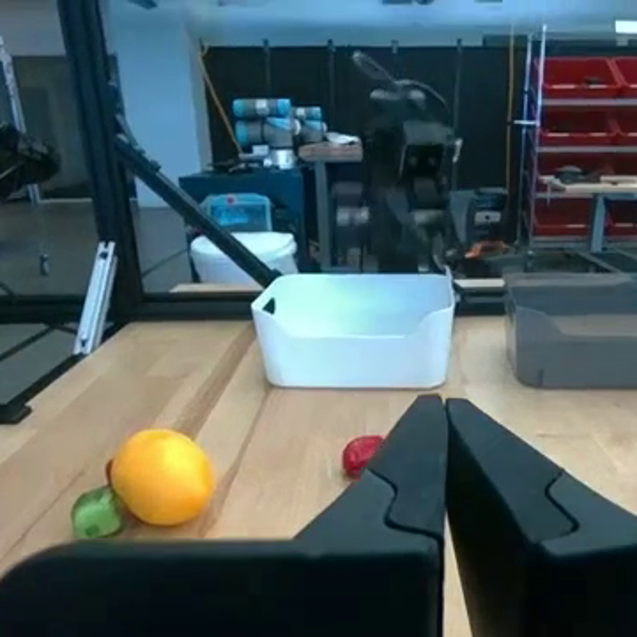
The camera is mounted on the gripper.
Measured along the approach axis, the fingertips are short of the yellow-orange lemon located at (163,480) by 8 inches.
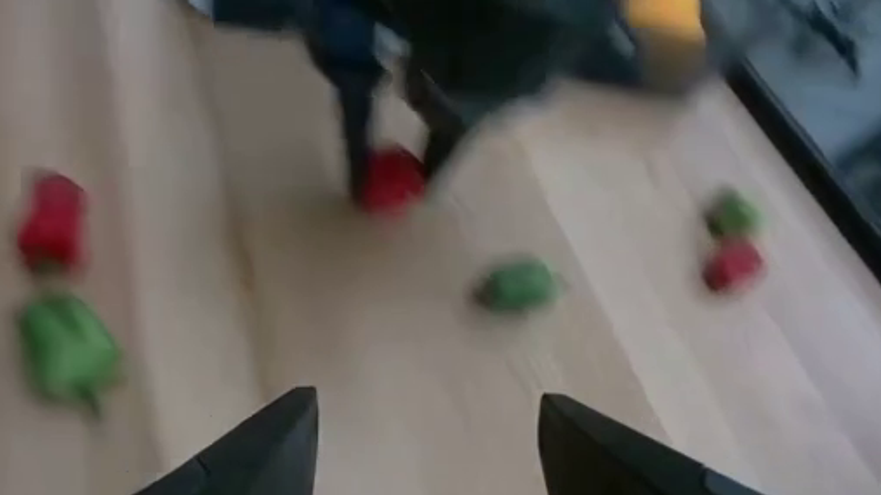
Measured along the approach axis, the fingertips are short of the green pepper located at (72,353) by 3 inches.
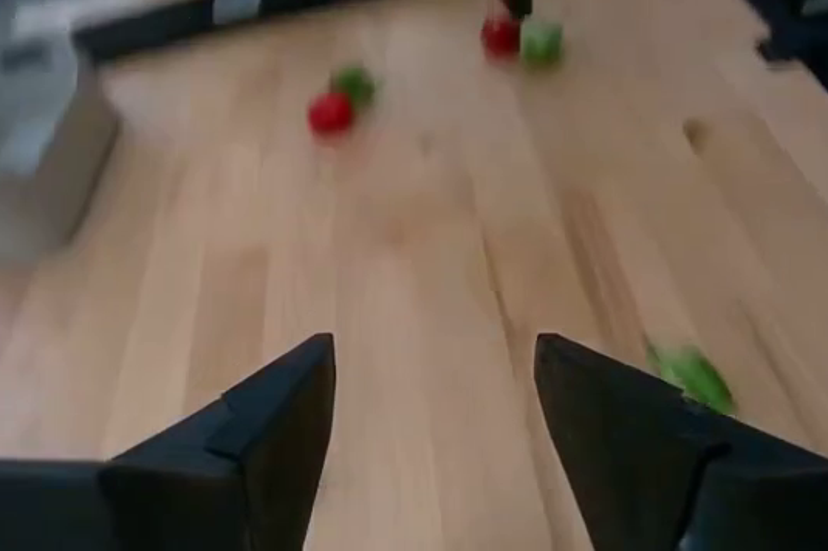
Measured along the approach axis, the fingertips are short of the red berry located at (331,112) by 12 inches.
